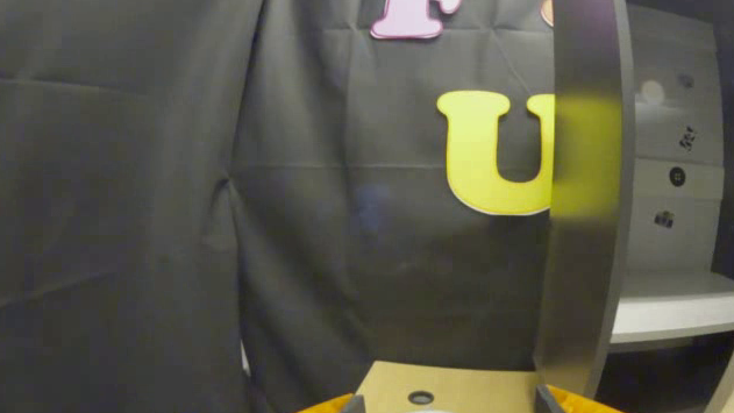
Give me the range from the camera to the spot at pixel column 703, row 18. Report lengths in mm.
Looks like 440 mm.

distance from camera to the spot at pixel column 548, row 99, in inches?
30 in from the camera.

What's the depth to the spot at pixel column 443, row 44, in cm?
83 cm or so.

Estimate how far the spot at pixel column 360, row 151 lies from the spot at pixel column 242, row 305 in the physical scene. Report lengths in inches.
Approximately 23 in.

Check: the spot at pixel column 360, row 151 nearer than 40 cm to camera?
No.

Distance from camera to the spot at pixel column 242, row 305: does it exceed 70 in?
No.

